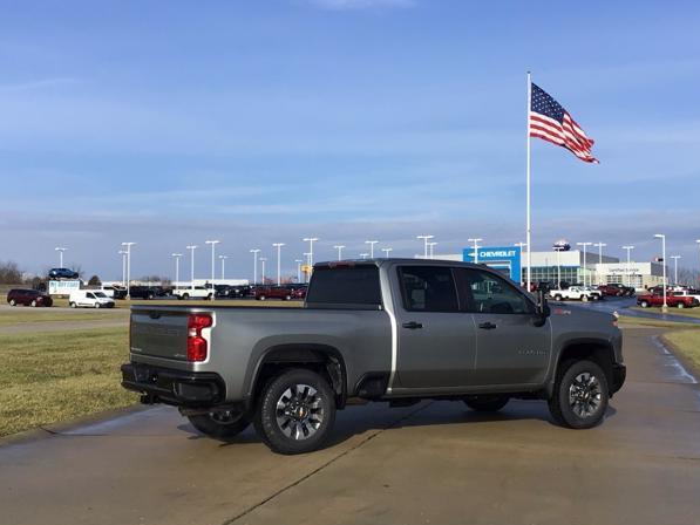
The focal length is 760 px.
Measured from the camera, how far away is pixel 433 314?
7952 mm

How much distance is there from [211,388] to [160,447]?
145 cm

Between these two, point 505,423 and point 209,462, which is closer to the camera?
point 209,462

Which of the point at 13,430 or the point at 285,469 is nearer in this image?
the point at 285,469

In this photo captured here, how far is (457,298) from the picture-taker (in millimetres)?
8266

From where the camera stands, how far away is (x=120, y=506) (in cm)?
562

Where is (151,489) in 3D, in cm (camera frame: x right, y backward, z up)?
(-160, -610, -183)

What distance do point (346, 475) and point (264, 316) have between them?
1.64 m

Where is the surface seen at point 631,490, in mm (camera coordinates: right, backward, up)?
(2274, -6092, -1844)

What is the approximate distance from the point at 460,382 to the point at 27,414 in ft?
17.3

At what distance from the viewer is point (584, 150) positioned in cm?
2751

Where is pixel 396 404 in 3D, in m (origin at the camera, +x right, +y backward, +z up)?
(0.50, -7.98, -1.50)

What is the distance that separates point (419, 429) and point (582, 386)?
78.1 inches

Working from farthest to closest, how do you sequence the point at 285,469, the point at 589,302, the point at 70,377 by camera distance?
the point at 589,302, the point at 70,377, the point at 285,469

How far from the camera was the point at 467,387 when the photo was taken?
808 cm

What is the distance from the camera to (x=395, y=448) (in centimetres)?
759

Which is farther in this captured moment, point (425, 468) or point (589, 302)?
point (589, 302)

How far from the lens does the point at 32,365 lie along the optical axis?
14.3 m

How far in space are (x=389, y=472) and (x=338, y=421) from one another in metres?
2.59

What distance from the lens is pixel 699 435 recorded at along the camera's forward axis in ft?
27.3

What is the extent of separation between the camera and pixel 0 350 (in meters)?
17.0

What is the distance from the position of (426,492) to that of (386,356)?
6.09ft

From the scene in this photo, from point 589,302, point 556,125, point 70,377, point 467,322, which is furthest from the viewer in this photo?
point 589,302
